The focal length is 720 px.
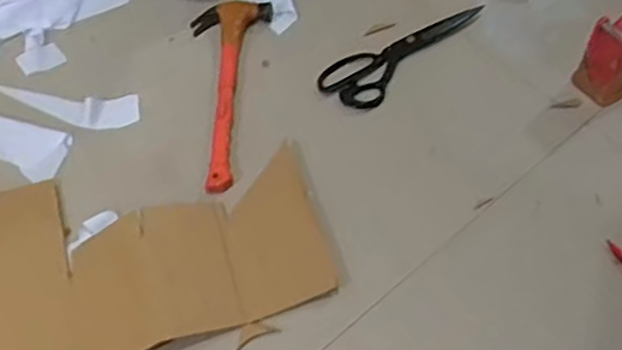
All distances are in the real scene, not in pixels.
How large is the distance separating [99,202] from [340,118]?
0.973 feet

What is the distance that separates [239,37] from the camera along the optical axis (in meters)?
0.924

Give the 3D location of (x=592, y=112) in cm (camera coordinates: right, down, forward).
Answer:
(32.1, -7.1, 81.6)

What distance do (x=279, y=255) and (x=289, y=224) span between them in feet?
0.122

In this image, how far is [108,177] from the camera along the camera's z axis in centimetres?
84.2

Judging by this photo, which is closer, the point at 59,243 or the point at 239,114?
the point at 59,243

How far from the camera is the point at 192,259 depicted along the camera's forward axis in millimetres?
746

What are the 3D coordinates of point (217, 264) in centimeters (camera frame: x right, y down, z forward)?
(-9.6, 9.2, 74.4)

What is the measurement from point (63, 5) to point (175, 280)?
0.444 metres

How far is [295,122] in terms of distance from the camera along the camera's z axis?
2.770ft

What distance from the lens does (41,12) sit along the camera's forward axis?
37.77 inches

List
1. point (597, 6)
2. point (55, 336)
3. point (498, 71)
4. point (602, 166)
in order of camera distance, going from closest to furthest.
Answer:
point (55, 336)
point (602, 166)
point (498, 71)
point (597, 6)

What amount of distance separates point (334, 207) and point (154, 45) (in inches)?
13.51

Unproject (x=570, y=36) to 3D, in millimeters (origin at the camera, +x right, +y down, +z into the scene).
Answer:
(294, -156, 809)

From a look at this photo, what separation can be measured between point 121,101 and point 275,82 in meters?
0.190

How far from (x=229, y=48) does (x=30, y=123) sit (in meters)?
0.259

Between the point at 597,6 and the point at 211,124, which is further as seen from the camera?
the point at 597,6

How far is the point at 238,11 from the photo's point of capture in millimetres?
937

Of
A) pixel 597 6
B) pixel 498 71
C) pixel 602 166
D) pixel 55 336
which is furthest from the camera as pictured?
pixel 597 6

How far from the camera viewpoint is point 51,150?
85.7 centimetres

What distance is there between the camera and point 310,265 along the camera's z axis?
74.4 cm

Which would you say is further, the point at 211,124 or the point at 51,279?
the point at 211,124

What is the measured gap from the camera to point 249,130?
85.9 centimetres
